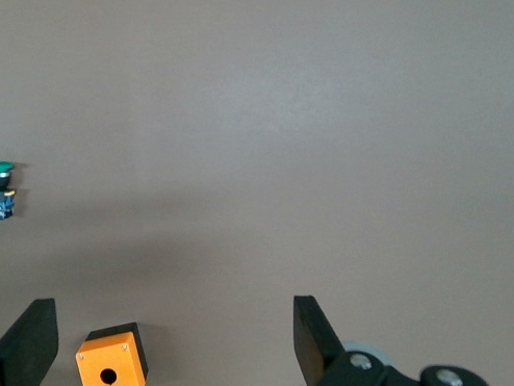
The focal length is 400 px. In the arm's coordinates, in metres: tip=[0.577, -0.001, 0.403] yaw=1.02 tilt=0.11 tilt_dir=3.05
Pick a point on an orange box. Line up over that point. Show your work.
Orange box: pixel (110, 359)
Spot straight below the gripper: (206, 194)
Gap right in the picture ≈ -0.125 m
Gap up in the picture ≈ -0.208 m
Picture right, in the arm's axes = (cos(yaw), sin(yaw)) = (cos(1.02), sin(1.02)) = (0.523, 0.852)
Picture up, in the arm's axes = (-sin(yaw), cos(yaw)) = (-0.852, 0.523)
Move = gap right · picture right + gap up · picture up = -0.125 · (0.523, 0.852) + (-0.208) · (-0.852, 0.523) = (0.112, -0.215) m
Target = tip + move = (0.577, -0.001) + (0.112, -0.215) = (0.689, -0.216) m
Distance to move = √(0.112² + (-0.215)²) = 0.242 m
Lined up to begin with (within 0.02 m)? 0.242 ≥ 0.02, so no
